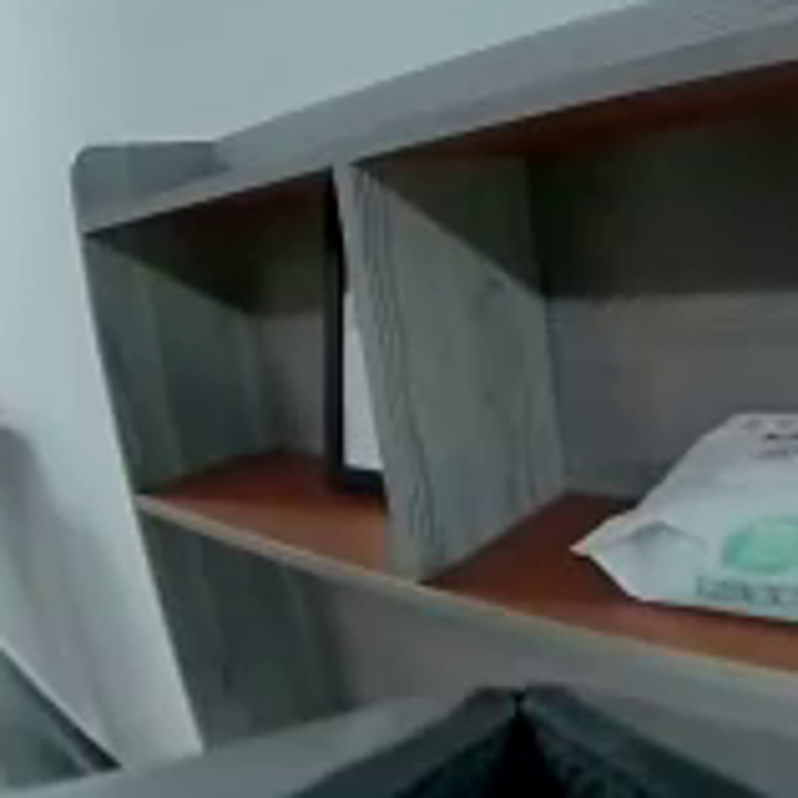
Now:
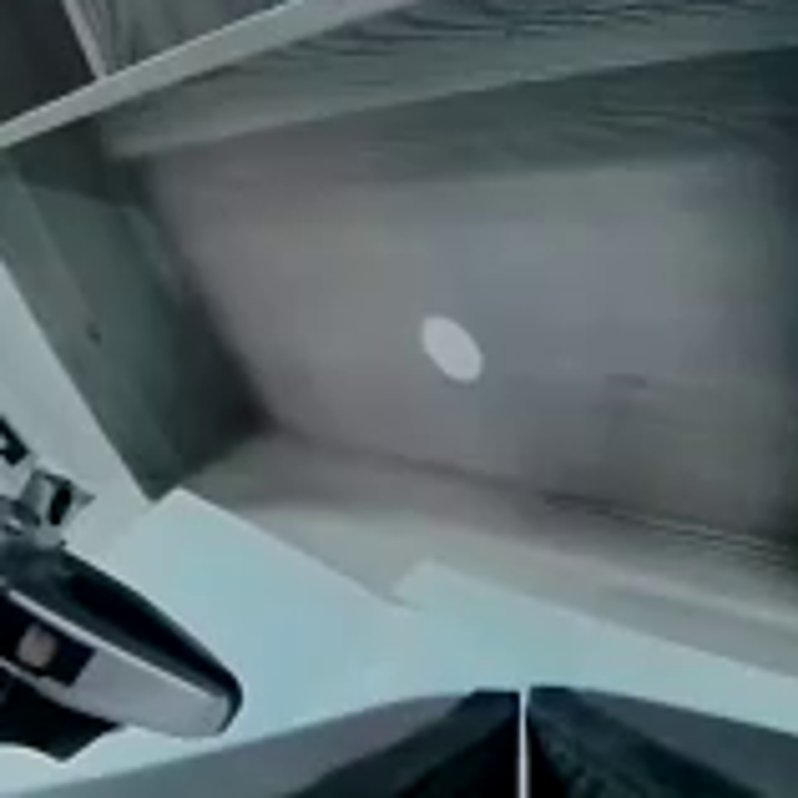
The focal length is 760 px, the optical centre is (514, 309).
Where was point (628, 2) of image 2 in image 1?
out of view
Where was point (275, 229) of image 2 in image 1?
[446, 641]
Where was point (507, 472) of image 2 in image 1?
out of view
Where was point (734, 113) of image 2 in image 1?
out of view
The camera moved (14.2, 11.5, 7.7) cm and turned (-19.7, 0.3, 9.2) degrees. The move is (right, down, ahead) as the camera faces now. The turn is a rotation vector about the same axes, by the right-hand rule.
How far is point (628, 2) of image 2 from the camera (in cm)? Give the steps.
In image 1: out of view, so can't triangulate
Estimated depth ≈ 28.4 cm
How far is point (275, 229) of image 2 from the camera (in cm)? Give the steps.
In image 1: (446, 641)
Lens distortion: too large to triangulate
Estimated depth ≈ 53.2 cm
